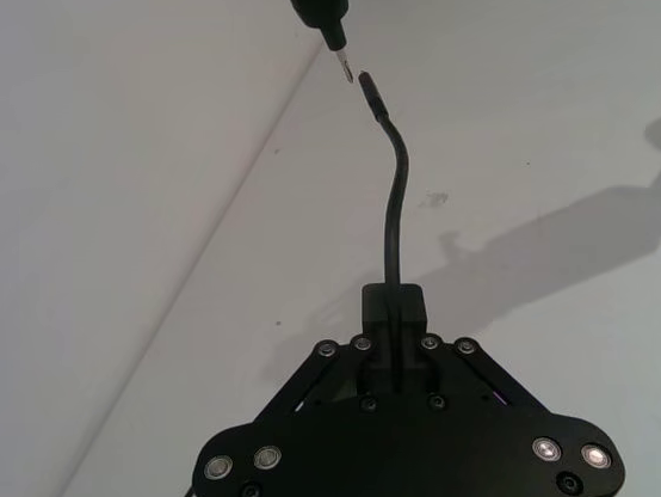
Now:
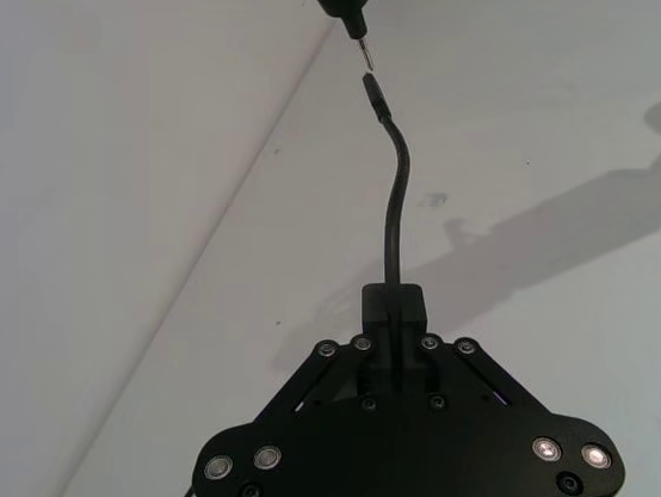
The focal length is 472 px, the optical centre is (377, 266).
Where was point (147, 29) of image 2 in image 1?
[146, 29]
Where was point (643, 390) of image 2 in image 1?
[644, 391]
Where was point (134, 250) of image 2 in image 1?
[133, 251]
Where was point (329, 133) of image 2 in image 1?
[329, 133]
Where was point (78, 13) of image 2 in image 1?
[77, 14]
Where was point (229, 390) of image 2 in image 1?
[229, 391]
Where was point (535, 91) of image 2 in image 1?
[535, 91]
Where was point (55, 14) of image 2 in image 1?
[54, 15]
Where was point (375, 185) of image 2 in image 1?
[375, 186]
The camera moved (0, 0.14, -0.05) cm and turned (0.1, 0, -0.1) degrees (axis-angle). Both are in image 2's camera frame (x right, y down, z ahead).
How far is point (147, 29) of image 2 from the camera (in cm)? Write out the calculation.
Match in image 1: (146, 29)
Lens distortion: small
With the camera's turn undone = (146, 29) rotated by (-0.1, 0, 0.1) degrees = (147, 30)
Disparity in y = 30 - 29 = 1 px, too small to triangulate
Estimated depth ≈ 57.5 cm
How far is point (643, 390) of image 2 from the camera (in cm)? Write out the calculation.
Match in image 1: (644, 391)
Lens distortion: small
With the camera's turn undone = (644, 391) rotated by (-0.1, 0, 0.1) degrees = (644, 392)
Disparity in y = 392 - 390 = 2 px, too small to triangulate
Estimated depth ≈ 29.8 cm
